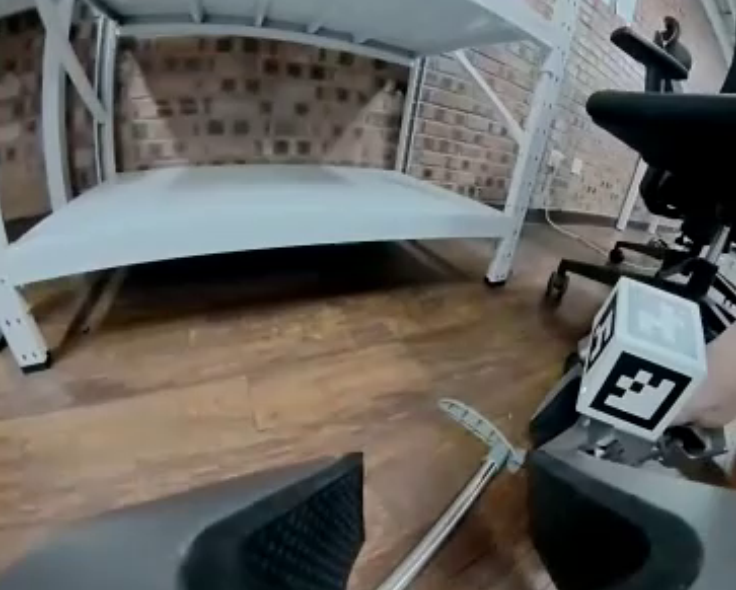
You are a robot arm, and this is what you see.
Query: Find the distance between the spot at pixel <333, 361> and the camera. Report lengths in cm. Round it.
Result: 45
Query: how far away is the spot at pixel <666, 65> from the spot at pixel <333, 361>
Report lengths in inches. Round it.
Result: 38
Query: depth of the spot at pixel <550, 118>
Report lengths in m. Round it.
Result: 0.53
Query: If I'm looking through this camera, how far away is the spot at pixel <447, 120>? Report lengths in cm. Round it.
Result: 109
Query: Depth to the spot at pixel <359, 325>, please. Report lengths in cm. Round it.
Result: 53
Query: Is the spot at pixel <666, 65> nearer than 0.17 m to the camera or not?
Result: no
